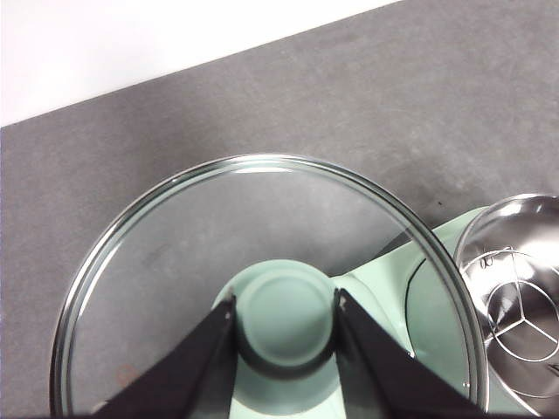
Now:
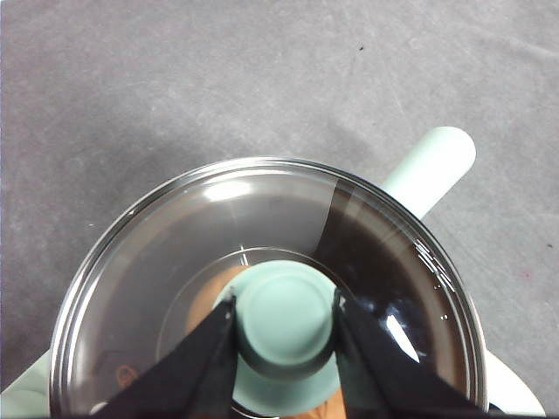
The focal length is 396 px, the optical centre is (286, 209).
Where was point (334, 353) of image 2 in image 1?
moved
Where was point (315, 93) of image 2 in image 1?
[535, 157]
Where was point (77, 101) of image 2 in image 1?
[362, 111]
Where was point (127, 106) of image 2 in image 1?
[395, 125]
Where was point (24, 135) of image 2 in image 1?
[324, 124]
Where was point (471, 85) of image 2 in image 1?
out of view
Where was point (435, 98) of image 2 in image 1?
out of view
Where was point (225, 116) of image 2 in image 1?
[464, 153]
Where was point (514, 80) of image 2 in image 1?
out of view
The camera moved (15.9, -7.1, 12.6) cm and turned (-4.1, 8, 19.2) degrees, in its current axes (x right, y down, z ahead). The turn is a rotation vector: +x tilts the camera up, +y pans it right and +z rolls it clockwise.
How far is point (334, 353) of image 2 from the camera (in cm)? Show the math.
In image 1: it moved, so can't triangulate
Estimated depth ≈ 11.4 cm
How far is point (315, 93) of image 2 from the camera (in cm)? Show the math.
In image 1: (535, 157)
Lens distortion: small
With the camera's turn undone = (535, 157) rotated by (4.1, -8, -19.2) degrees = (435, 66)
Parallax in x = 435 - 315 = 120 px
Pixels from centre = 435 - 286 = 149 px
Depth = (focal length * move right - pixels from centre * move ahead) / parallax = (396 * 15.9 - 149 * 12.6) / 120 = (6296.4 - 1877.4) / 120 = 4419 / 120 = 36.8 cm
